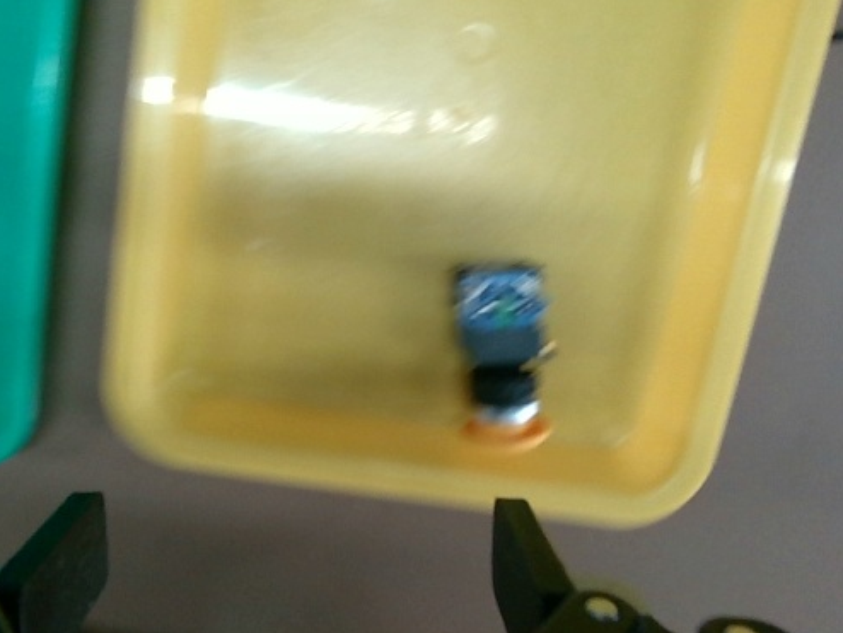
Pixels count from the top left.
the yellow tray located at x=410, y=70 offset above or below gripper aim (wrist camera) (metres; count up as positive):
0.13
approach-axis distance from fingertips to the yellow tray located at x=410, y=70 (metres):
0.13
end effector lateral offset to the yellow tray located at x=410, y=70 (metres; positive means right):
0.04
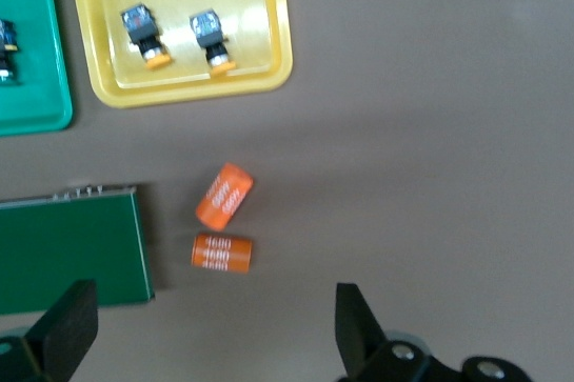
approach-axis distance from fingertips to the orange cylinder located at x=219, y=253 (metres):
0.39
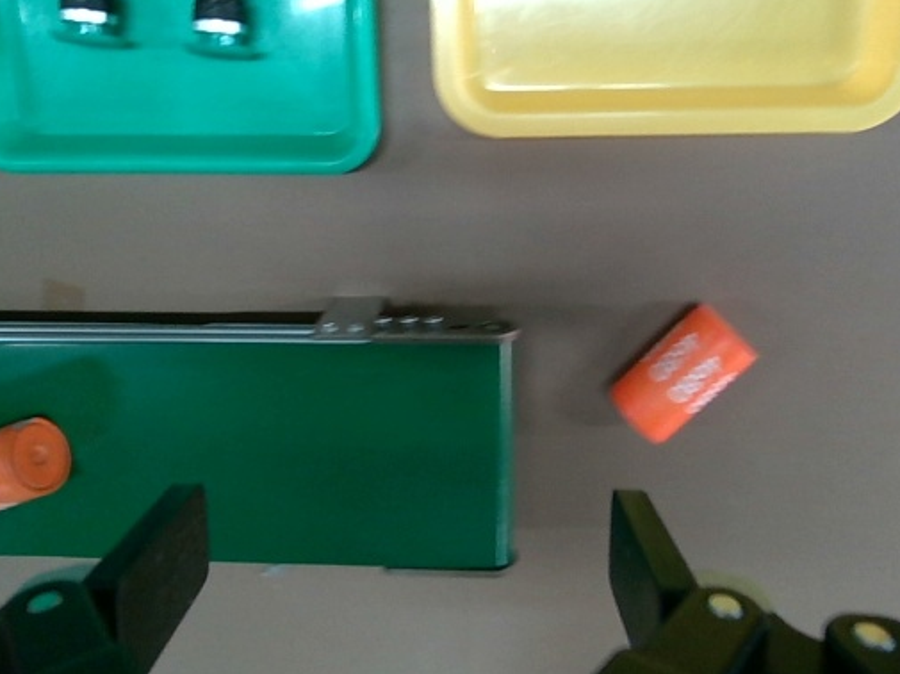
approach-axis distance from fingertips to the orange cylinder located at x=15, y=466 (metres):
0.22
